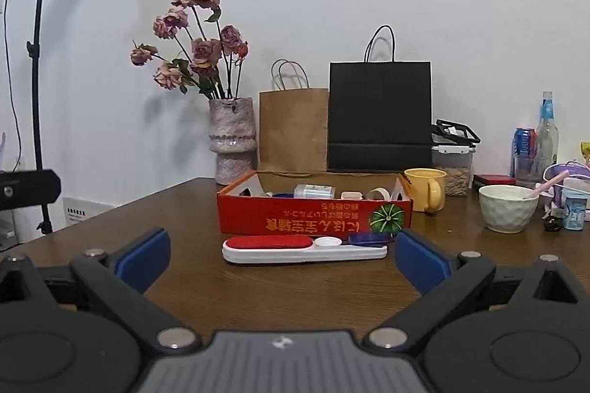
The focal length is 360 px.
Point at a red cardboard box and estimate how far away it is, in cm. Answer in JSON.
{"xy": [247, 209], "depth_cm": 60.4}
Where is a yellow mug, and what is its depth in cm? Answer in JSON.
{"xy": [427, 183], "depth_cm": 69.5}
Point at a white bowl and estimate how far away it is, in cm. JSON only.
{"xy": [507, 212], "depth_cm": 52.7}
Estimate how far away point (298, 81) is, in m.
1.01
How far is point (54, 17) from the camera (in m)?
1.33
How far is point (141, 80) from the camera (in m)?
1.19
